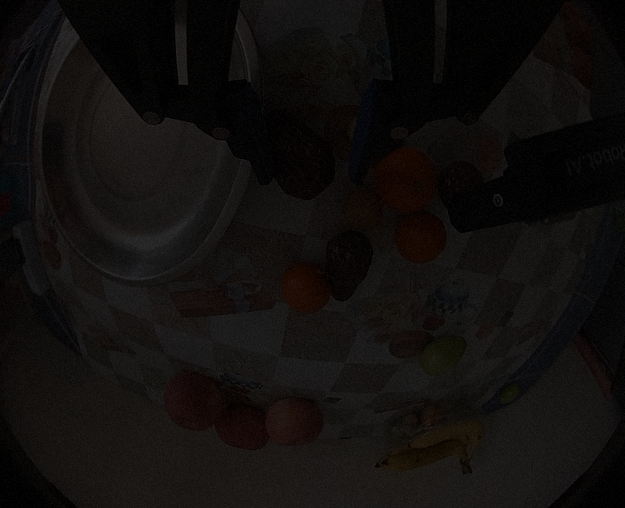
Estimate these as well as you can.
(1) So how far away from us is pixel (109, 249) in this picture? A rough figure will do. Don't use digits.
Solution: six inches
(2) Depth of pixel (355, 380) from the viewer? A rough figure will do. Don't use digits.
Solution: nine inches
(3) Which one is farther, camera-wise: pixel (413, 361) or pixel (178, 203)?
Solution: pixel (413, 361)
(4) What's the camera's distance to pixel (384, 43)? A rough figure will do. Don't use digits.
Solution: five inches
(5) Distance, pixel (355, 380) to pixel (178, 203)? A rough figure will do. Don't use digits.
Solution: ten inches
